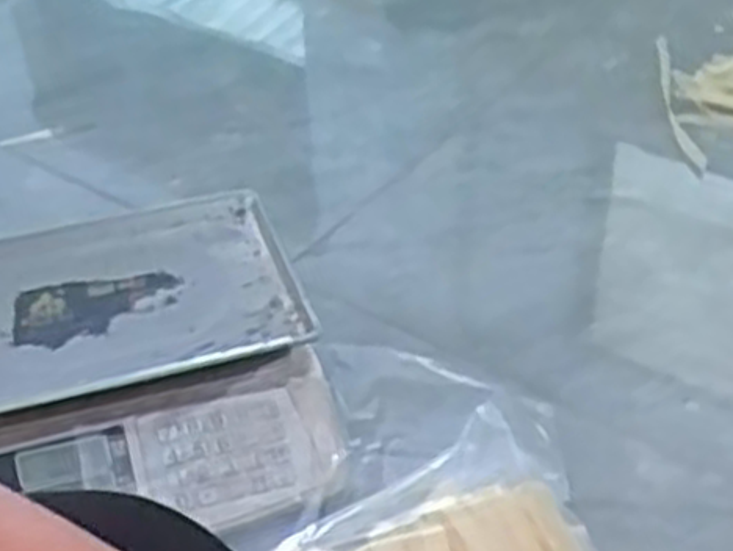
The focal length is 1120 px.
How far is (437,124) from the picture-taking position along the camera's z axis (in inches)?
58.51

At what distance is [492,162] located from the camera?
1.379 metres

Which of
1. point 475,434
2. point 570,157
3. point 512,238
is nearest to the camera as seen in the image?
point 475,434

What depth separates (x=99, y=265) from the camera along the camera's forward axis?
3.623 feet

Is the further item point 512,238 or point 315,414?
point 512,238

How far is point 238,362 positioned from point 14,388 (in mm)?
188

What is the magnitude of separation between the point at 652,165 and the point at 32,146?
0.782 meters

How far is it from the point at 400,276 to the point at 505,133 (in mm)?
345

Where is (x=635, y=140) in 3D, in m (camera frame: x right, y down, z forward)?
(0.332, -0.168, 1.397)

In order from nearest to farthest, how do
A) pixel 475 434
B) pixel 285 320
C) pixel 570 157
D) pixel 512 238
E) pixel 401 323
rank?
pixel 475 434 < pixel 285 320 < pixel 401 323 < pixel 512 238 < pixel 570 157

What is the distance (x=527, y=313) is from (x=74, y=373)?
45.9cm

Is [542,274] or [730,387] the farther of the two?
[542,274]

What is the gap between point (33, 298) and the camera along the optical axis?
101.1 cm

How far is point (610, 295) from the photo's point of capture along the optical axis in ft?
3.752

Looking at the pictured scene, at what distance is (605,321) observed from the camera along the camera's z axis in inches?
43.99

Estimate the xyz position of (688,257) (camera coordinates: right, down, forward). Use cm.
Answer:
(33.6, -1.9, 118.0)

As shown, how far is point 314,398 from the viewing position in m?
0.960

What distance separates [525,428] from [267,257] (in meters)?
0.290

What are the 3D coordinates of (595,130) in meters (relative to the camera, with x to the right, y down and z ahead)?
(0.291, -0.184, 1.432)

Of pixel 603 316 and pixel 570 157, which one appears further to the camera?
pixel 570 157

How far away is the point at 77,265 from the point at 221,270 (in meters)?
0.152

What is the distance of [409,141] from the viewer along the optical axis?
1.464 m

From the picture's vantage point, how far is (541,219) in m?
1.258
